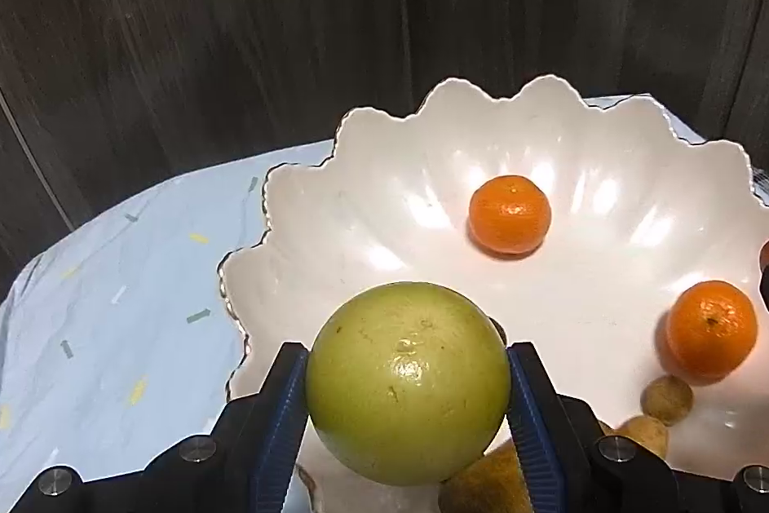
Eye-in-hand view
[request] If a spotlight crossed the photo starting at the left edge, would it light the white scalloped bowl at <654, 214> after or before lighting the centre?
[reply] After
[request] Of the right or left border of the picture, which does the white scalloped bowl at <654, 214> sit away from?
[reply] Left
